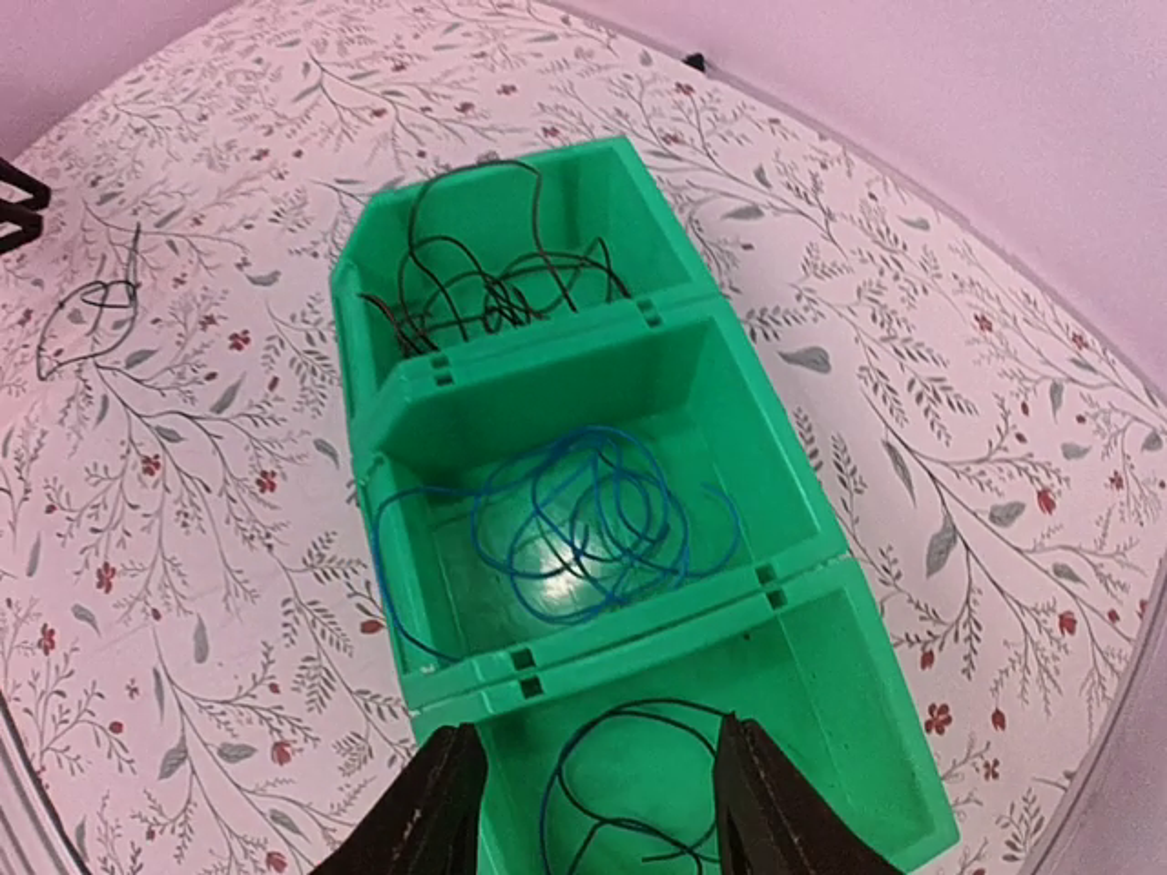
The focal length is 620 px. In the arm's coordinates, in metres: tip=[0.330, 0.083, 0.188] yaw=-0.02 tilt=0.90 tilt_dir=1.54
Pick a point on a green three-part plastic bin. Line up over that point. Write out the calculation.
Green three-part plastic bin: pixel (775, 638)
Going straight down, the gripper lands at: (589, 731)
Gap right in the picture ≈ 0.087 m
Gap up in the picture ≈ 0.038 m
Picture right, in the arm's axes = (cos(yaw), sin(yaw)) = (cos(-0.02), sin(-0.02)) = (1.000, -0.020)
Picture up, in the arm's axes = (-sin(yaw), cos(yaw)) = (0.020, 1.000)
Move = gap right × picture right + gap up × picture up = 0.087 × (1.000, -0.020) + 0.038 × (0.020, 1.000) = (0.088, 0.036) m
Target = tip + move = (0.330, 0.083) + (0.088, 0.036) = (0.418, 0.119) m
Length of the move = √(0.088² + 0.036²) = 0.095 m
Lined up before moving (within 0.02 m)? 0.095 ≥ 0.02, so no
